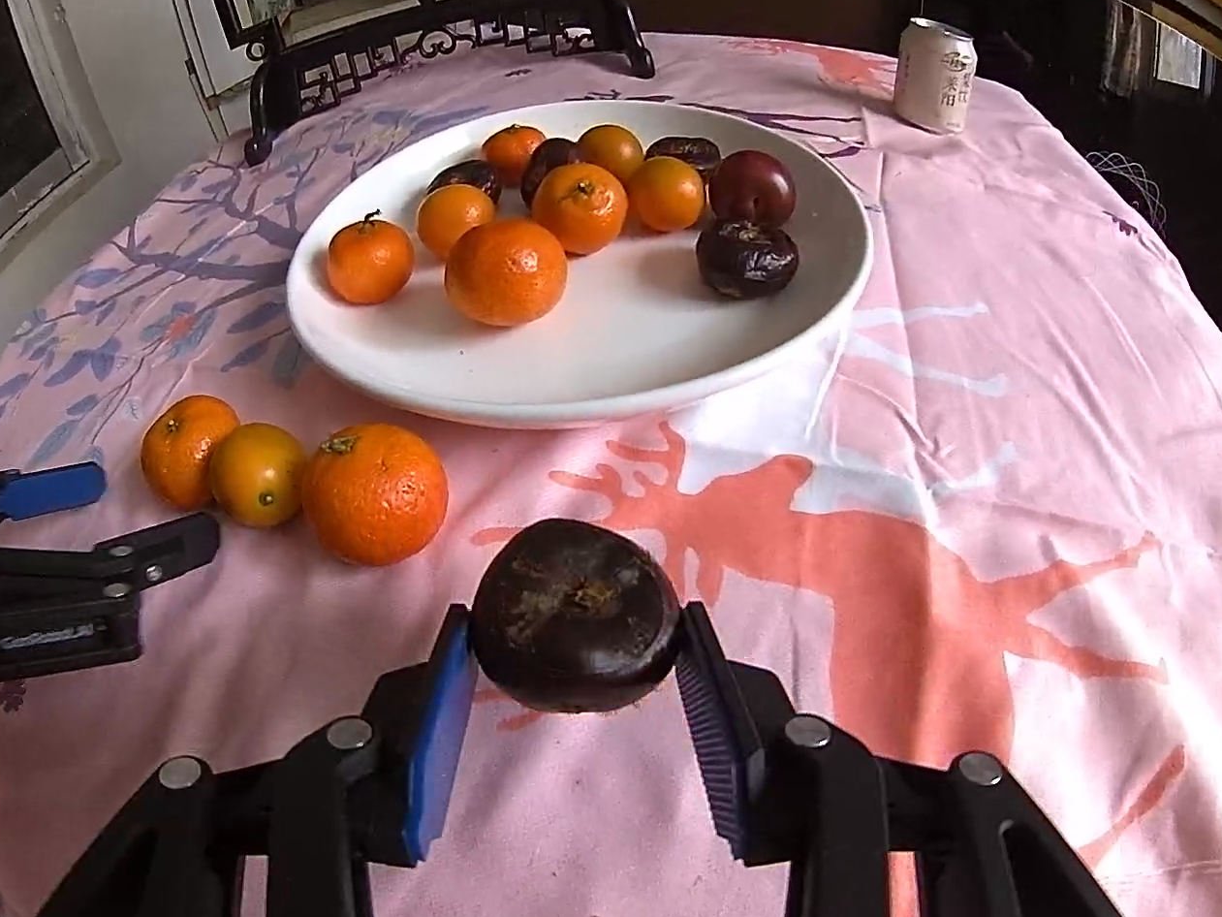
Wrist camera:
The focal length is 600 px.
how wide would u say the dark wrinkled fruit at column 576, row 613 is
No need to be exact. 40 mm
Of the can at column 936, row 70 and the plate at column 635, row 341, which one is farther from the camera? the can
